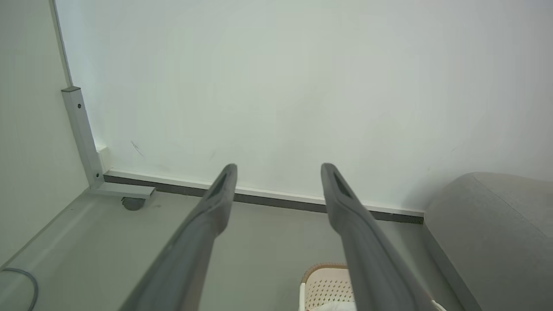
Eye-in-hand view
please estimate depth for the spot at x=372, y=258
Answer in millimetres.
65 mm
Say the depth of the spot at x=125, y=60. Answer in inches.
23.7 in
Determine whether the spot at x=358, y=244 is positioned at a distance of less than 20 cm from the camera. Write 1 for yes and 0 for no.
1
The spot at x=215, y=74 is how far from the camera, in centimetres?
62.0 cm
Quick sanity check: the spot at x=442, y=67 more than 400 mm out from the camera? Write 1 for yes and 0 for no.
1
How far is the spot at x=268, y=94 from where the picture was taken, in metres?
0.644 m
